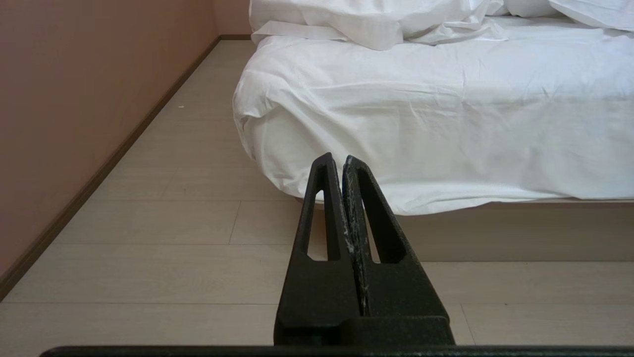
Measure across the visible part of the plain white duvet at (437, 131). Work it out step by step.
Real size ≈ 32.5 cm
Opposite edges: (431, 46), (444, 210)
Size in pixels = √((444 − 431)² + (210 − 46)²) = 165 px
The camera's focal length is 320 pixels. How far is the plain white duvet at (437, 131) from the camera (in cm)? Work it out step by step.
Distance from the camera = focal length × real size / size in pixels = 320 × 32.5 / 165 = 63.0 cm
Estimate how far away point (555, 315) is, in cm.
79.9
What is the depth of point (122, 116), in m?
1.378
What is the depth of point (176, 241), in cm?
100.4
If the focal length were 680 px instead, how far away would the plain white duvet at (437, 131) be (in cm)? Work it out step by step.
Distance from the camera = focal length × real size / size in pixels = 680 × 32.5 / 165 = 133.9 cm
